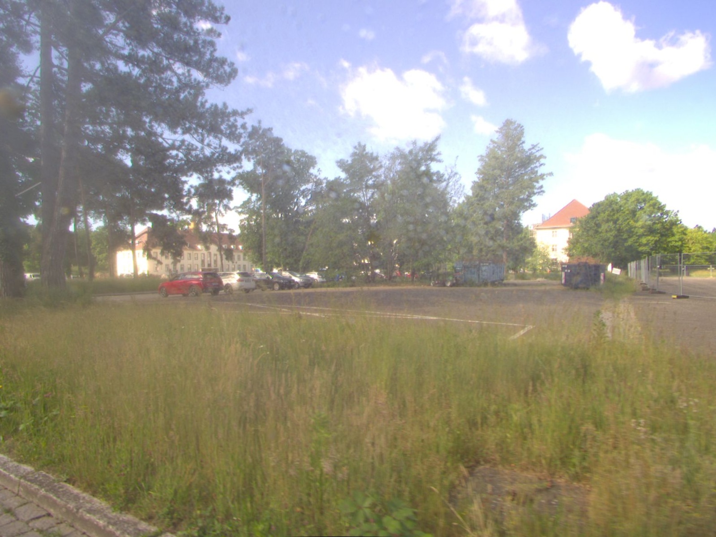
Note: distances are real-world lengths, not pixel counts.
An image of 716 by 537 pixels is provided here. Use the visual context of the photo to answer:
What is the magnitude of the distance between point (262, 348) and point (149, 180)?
620 inches

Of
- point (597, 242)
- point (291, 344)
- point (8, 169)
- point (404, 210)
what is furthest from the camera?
point (597, 242)

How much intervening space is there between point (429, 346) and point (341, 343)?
1.14 meters

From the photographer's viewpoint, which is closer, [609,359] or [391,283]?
[609,359]

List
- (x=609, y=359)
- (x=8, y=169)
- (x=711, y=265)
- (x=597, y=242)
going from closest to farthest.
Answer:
1. (x=609, y=359)
2. (x=8, y=169)
3. (x=711, y=265)
4. (x=597, y=242)

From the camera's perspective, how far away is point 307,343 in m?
4.93

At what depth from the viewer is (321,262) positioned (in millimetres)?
34533

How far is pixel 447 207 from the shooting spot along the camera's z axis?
33269mm

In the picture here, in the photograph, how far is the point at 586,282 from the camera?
1112 inches

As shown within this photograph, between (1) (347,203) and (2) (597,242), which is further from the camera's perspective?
(2) (597,242)

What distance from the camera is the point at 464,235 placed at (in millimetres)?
30732

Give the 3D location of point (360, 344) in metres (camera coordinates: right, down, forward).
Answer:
(0.03, 0.89, 5.36)

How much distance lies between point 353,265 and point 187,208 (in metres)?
13.6

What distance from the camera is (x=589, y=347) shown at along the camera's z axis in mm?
5072

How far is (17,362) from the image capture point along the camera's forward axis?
4888mm

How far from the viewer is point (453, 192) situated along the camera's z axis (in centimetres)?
3103

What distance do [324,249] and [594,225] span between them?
167ft

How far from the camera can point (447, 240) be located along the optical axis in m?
32.9

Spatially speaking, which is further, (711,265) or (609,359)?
(711,265)

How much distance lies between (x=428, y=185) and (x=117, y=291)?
25.3m

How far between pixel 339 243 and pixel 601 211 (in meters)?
53.6

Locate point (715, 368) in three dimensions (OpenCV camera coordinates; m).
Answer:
(4.07, 1.10, 5.19)

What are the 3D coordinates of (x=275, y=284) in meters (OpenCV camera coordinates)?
(-6.20, 1.19, 32.58)
